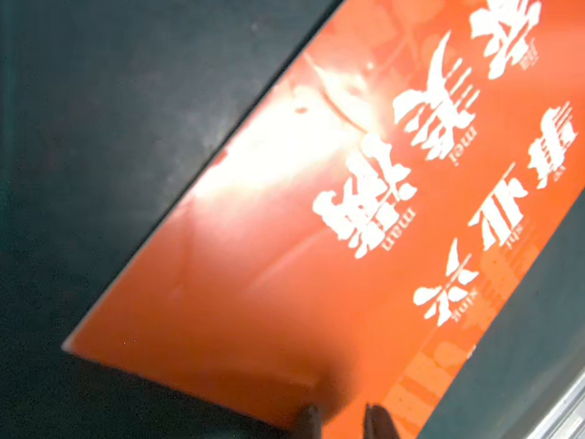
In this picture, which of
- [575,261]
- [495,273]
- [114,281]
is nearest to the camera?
[114,281]

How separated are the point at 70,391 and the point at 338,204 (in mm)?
53

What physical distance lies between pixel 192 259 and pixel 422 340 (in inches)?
2.78

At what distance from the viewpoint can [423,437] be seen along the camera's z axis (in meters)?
0.131

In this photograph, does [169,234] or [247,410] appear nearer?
[169,234]

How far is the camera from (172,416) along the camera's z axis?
84mm

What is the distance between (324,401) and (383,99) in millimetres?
67

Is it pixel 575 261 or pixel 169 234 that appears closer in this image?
pixel 169 234

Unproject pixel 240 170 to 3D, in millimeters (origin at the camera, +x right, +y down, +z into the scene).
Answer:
(-8, -8, 73)

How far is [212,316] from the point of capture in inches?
3.15

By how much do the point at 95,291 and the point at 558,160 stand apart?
12.2cm

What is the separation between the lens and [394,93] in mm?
81

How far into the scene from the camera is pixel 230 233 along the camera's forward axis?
76mm

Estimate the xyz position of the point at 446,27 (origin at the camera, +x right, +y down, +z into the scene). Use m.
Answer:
(0.032, -0.037, 0.081)

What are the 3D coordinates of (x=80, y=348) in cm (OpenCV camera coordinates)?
(-3.2, 1.8, 7.0)

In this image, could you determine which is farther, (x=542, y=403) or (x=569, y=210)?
(x=542, y=403)

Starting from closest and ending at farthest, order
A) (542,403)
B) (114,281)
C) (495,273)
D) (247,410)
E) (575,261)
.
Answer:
1. (114,281)
2. (247,410)
3. (495,273)
4. (575,261)
5. (542,403)

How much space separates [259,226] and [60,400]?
40mm

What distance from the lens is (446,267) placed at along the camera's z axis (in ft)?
0.356

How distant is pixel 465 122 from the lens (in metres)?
0.093

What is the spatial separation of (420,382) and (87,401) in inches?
3.35

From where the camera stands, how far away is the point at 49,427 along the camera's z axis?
7.3 cm

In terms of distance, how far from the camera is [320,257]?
0.286ft
